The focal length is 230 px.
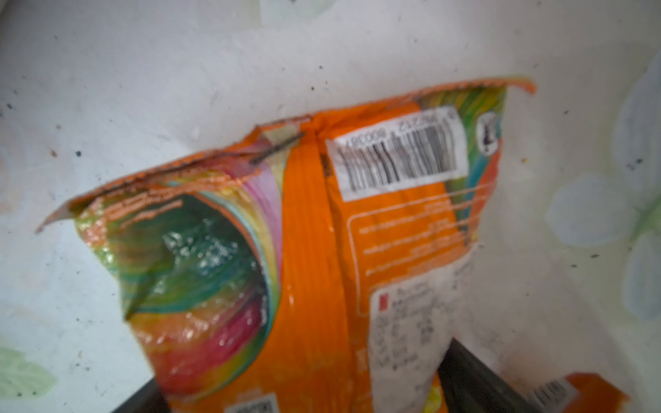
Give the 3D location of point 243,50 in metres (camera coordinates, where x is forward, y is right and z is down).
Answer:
(0.092, -0.032, -0.063)

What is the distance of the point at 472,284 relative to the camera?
4.44 inches

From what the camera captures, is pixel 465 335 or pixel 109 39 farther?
pixel 465 335

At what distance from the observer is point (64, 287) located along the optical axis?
0.355ft

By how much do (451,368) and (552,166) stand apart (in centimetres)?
9.5

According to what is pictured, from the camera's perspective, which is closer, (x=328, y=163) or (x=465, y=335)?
(x=328, y=163)

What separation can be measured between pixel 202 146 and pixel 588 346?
21.1cm

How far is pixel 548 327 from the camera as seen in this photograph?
0.117 metres

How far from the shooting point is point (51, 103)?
93 mm

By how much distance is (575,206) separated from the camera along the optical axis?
0.107 m

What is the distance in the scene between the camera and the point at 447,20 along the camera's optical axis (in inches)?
3.61

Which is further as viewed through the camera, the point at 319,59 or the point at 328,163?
the point at 319,59

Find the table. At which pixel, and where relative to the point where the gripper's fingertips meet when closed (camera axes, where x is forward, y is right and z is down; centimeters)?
(107, 71), offset (-0.2, -8.5, -10.5)

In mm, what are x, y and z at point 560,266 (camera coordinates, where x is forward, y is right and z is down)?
(112, 115, 21)

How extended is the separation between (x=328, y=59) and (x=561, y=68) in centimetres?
9.7

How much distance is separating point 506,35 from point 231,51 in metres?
0.111

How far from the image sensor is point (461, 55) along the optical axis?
9.4 cm

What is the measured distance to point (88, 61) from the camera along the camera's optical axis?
9.1 cm
